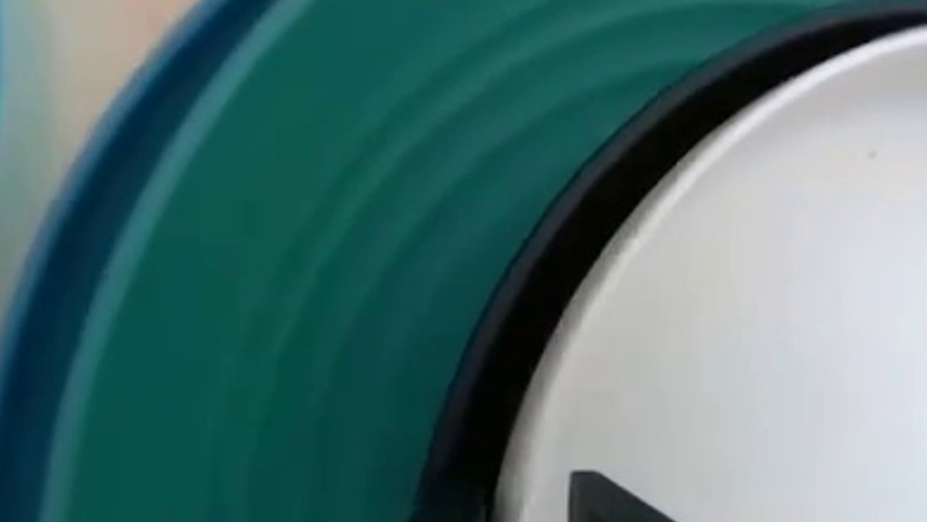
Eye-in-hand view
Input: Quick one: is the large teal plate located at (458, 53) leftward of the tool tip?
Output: Yep
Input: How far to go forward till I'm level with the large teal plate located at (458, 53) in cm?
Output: 5.5 centimetres
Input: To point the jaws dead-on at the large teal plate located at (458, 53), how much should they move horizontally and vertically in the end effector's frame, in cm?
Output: 1.1 centimetres left / 6.0 centimetres up
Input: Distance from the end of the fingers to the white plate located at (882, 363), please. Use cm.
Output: 8.0 centimetres
